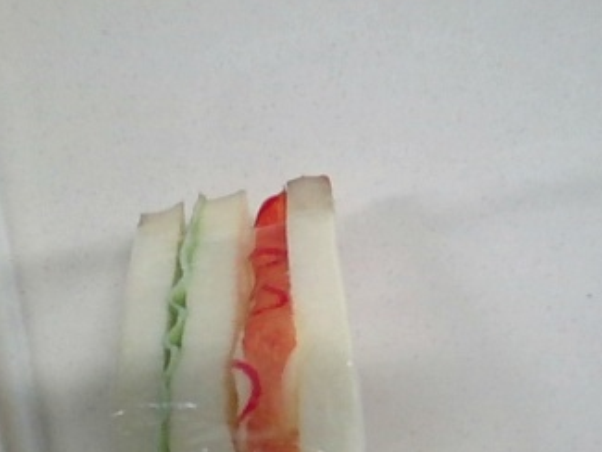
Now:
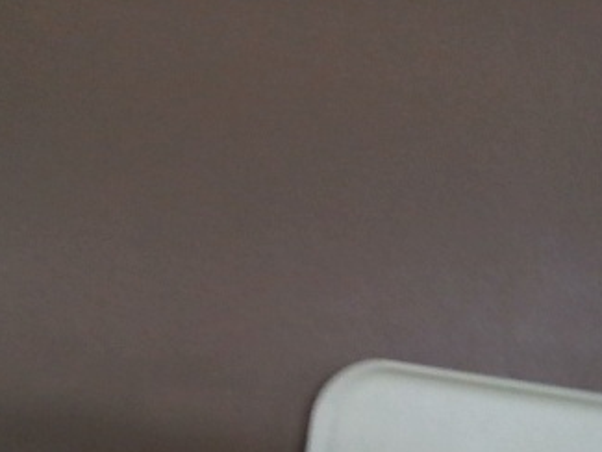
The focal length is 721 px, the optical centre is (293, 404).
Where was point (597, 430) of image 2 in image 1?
out of view
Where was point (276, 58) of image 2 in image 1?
out of view
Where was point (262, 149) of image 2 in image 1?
out of view
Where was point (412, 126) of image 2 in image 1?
out of view
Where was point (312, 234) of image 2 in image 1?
out of view
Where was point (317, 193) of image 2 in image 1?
out of view
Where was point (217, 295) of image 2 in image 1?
out of view
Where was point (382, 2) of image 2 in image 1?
out of view
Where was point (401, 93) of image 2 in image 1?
out of view
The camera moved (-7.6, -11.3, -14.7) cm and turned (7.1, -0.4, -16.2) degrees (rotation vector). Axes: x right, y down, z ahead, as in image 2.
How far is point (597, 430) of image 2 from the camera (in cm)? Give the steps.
Same point in image 1: out of view, so can't triangulate
Estimated depth ≈ 34.7 cm
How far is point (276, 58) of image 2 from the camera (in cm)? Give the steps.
Same point in image 1: out of view, so can't triangulate
Estimated depth ≈ 35.6 cm
